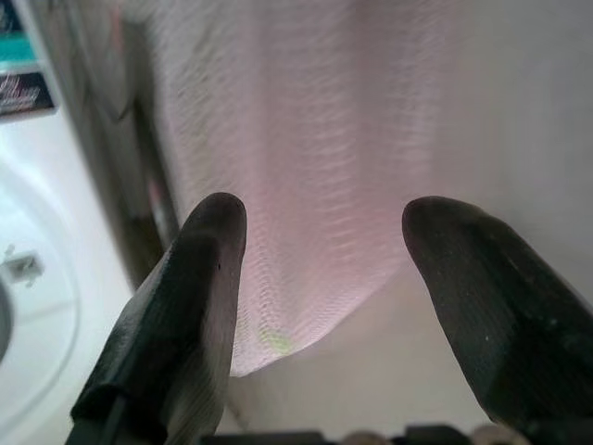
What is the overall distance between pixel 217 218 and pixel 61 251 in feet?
1.069

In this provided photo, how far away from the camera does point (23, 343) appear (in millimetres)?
372

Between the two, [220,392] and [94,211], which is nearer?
[220,392]

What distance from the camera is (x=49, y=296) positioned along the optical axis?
0.359 meters

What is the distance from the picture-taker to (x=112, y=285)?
1.279ft

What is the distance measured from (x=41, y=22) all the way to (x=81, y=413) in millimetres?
329

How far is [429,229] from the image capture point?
0.288 ft

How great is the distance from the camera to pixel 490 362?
2.60 inches

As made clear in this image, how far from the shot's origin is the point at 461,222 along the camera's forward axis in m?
0.077

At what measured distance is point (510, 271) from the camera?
0.063m

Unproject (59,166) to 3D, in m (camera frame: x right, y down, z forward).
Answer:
(-0.196, -0.040, 0.311)

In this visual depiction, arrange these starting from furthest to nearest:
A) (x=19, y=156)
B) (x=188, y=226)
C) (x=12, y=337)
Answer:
(x=12, y=337)
(x=19, y=156)
(x=188, y=226)

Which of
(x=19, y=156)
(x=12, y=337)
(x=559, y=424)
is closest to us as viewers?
(x=559, y=424)

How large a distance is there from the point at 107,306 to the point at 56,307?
4.6 cm

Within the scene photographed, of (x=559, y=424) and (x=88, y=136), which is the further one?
(x=88, y=136)

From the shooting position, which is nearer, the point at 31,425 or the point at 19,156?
the point at 19,156

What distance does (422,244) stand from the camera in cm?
9.2

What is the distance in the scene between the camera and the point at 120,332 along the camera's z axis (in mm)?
60

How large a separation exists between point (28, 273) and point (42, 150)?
0.122 meters

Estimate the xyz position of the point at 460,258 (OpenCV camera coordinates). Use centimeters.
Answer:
(3.3, 0.9, 7.4)

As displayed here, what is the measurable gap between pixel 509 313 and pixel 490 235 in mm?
16

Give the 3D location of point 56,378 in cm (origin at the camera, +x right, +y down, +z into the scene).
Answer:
(-26.2, 18.2, 40.9)

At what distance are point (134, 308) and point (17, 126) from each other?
289 millimetres
